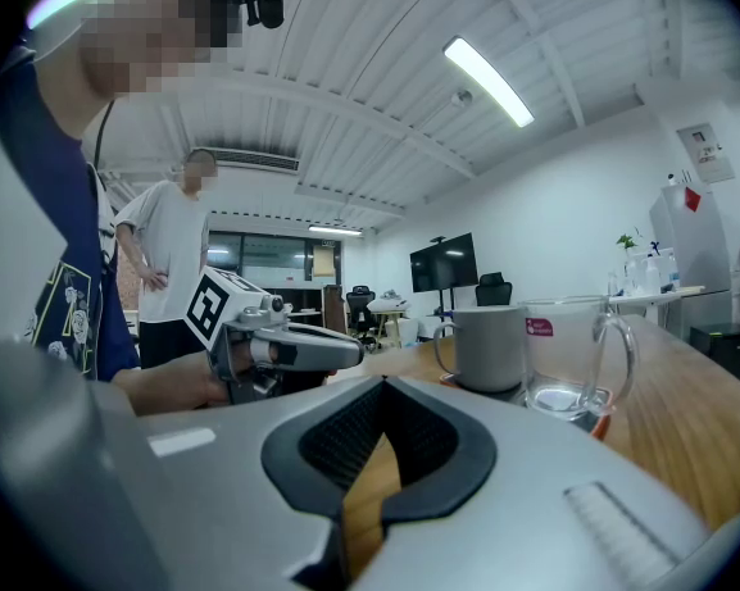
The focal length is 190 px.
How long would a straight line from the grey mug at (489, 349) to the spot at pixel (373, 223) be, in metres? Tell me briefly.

Just about 4.90 meters.

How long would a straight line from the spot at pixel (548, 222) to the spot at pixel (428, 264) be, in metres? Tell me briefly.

Just about 1.82 meters.

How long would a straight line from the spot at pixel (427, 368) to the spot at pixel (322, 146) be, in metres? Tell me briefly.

Just about 2.92 meters.

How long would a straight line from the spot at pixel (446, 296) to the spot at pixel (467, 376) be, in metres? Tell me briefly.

Just about 3.10 meters.

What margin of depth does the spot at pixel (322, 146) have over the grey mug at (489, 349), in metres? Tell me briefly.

2.00 meters more distance.

